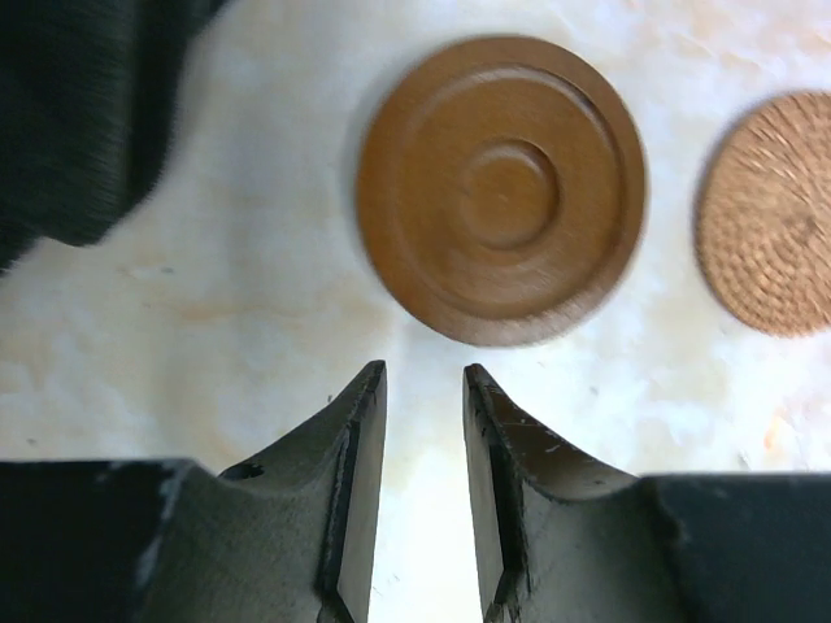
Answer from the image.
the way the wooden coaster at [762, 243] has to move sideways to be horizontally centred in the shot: left.
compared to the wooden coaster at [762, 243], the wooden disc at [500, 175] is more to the left in this shot.
